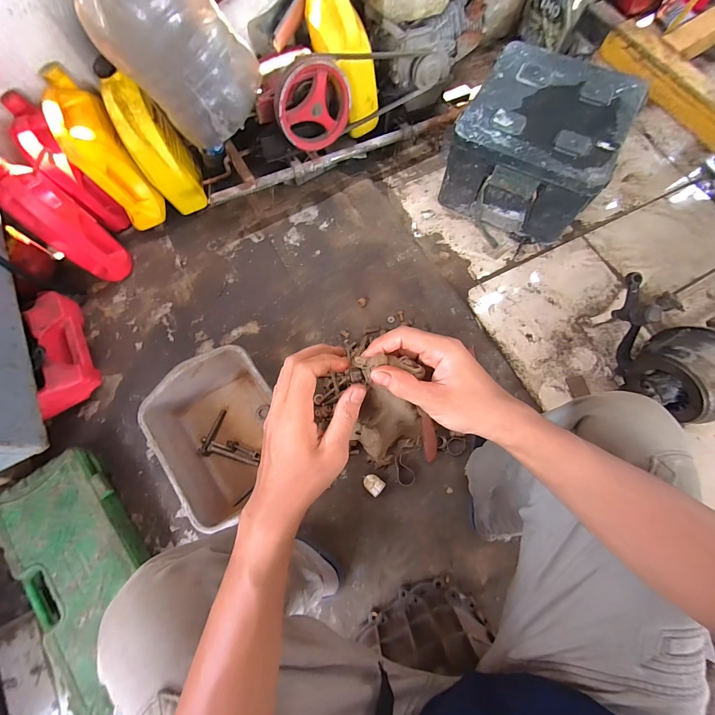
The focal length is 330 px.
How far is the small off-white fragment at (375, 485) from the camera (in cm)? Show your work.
Edges: (364, 476), (382, 492)
True size ≈ 5.3 cm
Apparent size = √((382 − 364)² + (492 − 476)²) = 24 px
Distance = focal length × true size ÷ apparent size = 330 × 5.3 ÷ 24 = 72.9 cm
